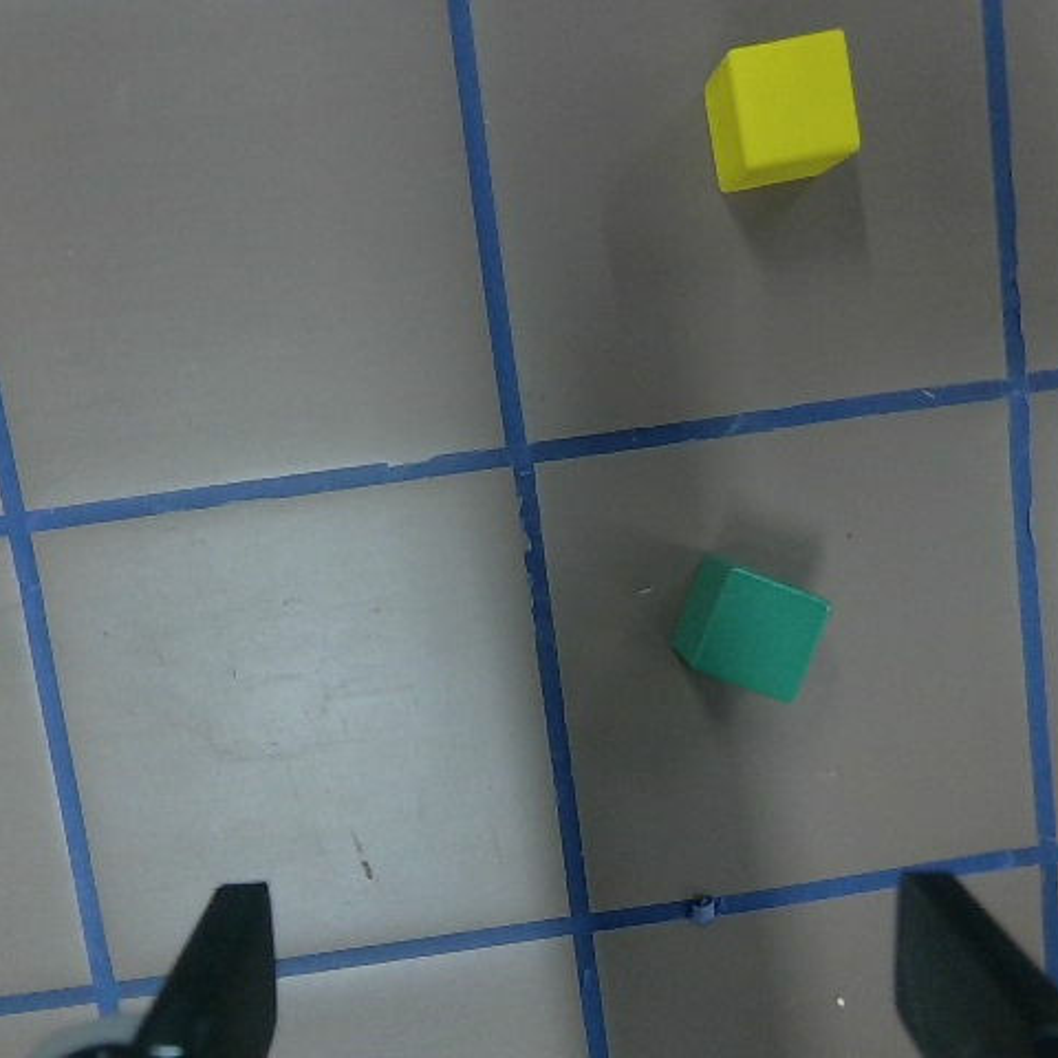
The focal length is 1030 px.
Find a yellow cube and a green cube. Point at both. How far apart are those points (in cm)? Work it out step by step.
Yellow cube: pixel (783, 120), depth ≈ 42.1 cm
Green cube: pixel (748, 629), depth ≈ 44.0 cm
Difference across the image ≈ 21.0 cm
Depth difference = 44.0 − 42.1 = 1.9 cm
Distance = √(difference across the image² + depth difference²) = √(21.0² + 1.9²) = 21.1 cm
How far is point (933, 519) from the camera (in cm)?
49.4
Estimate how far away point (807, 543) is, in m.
0.494
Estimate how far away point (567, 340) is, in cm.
47.3
